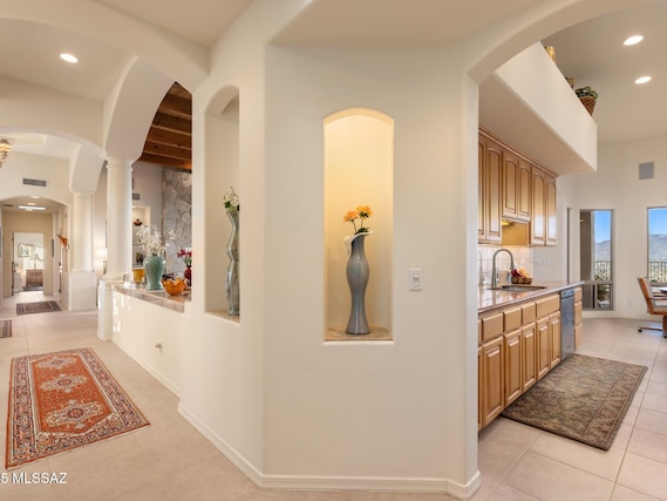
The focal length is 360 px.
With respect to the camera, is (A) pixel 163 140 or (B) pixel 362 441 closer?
(B) pixel 362 441

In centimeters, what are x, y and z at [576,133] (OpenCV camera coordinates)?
(270, -130, 389)

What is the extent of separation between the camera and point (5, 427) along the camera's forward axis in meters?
2.62

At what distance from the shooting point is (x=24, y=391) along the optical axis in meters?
3.28

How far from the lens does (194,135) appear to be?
2.73m

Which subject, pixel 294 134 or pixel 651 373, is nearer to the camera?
pixel 294 134

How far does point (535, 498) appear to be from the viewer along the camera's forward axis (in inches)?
73.5

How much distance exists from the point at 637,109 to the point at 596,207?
2064mm

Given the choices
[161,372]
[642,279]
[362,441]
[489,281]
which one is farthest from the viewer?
[642,279]

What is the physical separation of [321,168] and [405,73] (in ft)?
2.27

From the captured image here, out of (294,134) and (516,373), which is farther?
(516,373)

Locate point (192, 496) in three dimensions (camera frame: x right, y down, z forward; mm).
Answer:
(-739, 1297, 1886)

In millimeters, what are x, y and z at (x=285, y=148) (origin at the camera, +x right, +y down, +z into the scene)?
(-262, -560, 1954)

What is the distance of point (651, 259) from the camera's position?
21.9 feet

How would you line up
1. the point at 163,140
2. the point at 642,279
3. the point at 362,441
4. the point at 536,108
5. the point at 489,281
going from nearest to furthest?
the point at 362,441, the point at 536,108, the point at 489,281, the point at 642,279, the point at 163,140

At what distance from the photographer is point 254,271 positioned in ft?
6.59

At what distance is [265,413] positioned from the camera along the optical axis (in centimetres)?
197

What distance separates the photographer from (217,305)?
2.61 metres

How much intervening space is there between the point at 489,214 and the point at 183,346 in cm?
297

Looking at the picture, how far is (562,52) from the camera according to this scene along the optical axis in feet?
13.1

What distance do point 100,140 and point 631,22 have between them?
6.38 metres

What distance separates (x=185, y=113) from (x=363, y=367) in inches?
180

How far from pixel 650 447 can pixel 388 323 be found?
1.95 m
